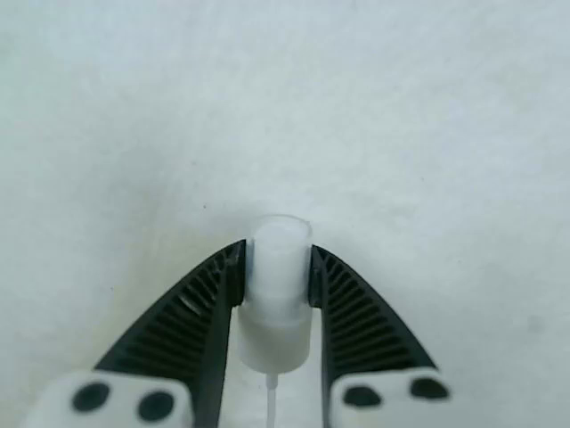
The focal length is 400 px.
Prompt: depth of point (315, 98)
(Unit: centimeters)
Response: 15.5 centimeters.

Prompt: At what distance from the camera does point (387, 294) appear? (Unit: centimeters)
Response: 17.7 centimeters.

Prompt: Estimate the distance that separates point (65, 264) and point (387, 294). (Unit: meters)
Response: 0.150 meters.

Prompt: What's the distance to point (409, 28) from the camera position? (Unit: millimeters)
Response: 143 millimeters.

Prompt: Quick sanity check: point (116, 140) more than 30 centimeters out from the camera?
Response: No.

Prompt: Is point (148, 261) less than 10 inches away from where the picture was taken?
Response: Yes.

